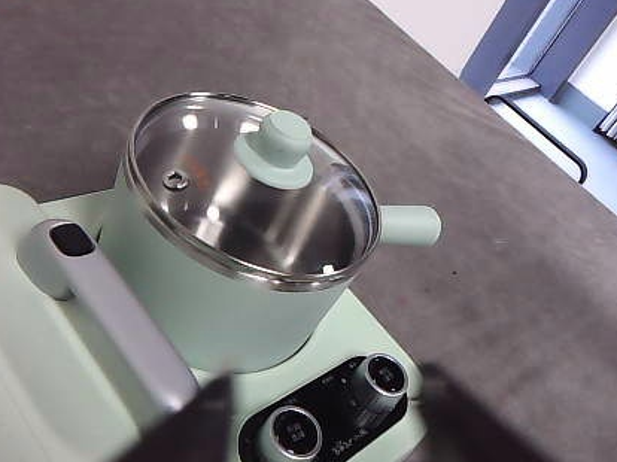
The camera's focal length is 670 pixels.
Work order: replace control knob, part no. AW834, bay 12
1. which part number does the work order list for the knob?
The part number is AW834.
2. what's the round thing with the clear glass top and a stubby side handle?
A cooking pot
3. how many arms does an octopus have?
An octopus has eight arms.
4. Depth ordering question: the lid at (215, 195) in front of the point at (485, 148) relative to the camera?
Yes
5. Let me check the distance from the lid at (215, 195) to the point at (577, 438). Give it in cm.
39.9
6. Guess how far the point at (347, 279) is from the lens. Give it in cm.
38.3
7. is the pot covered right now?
Yes, it's covered
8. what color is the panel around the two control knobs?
The panel around the knobs is black.
